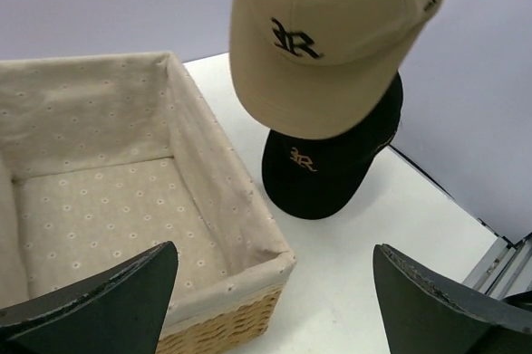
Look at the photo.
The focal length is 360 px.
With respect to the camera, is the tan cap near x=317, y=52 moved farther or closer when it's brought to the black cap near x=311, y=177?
Farther

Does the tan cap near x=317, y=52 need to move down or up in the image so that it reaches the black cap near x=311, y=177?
Down

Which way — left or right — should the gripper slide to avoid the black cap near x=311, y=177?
Left

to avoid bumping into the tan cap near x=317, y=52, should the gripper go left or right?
Left

